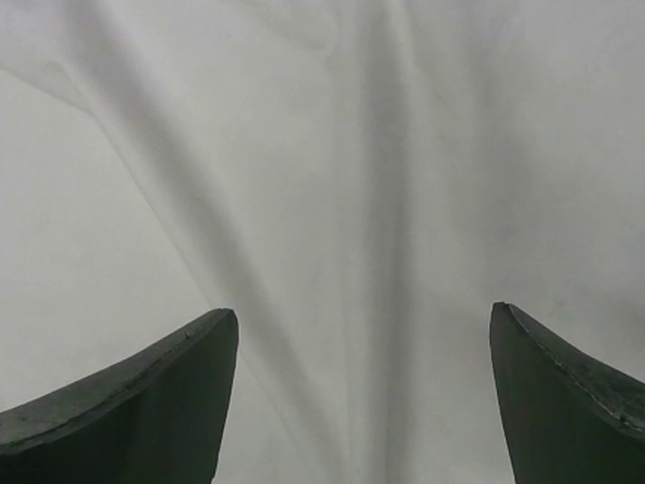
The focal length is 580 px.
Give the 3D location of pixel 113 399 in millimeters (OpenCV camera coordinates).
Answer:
(-31, 24, 91)

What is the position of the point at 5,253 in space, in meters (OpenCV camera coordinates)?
(-0.169, 0.006, 0.326)

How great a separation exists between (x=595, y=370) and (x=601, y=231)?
0.141 meters

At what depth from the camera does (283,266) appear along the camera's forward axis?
269mm

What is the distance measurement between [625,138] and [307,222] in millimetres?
135

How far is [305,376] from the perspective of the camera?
0.276m

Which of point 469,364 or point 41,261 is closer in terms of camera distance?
point 469,364

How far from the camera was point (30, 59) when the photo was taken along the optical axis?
297 millimetres

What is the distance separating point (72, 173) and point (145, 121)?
0.171 ft

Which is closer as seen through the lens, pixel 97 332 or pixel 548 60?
pixel 548 60

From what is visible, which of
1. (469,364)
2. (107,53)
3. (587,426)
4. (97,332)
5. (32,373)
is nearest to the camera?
(587,426)

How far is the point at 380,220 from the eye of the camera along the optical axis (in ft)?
0.814

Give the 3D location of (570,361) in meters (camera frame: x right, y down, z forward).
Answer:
(0.044, 0.021, 0.098)

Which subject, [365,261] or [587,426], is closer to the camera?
[587,426]

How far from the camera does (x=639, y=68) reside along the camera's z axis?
203mm

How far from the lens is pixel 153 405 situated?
0.099 m

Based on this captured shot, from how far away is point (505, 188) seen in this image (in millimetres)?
228

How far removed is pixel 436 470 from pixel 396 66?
179mm

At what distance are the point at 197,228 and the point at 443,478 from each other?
0.163 metres

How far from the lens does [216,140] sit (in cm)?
26.8

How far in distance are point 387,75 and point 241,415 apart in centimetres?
17.8

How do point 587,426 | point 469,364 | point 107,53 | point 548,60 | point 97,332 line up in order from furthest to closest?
point 97,332 → point 107,53 → point 469,364 → point 548,60 → point 587,426

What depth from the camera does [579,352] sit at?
0.341 ft
